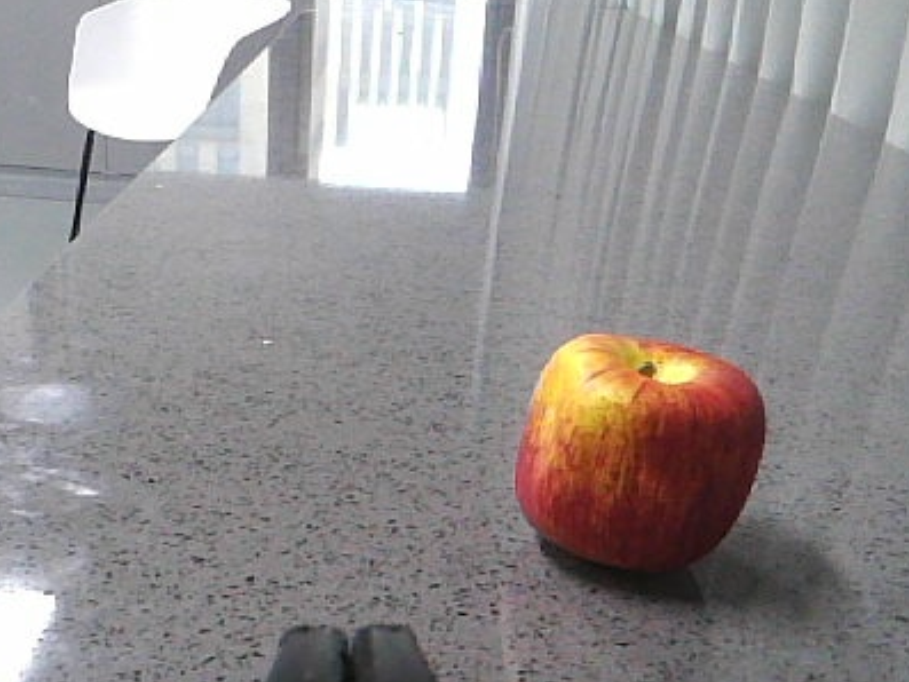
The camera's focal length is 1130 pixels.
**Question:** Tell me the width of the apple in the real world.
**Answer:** approximately 2.6 inches

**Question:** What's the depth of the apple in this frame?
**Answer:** approximately 12.5 inches

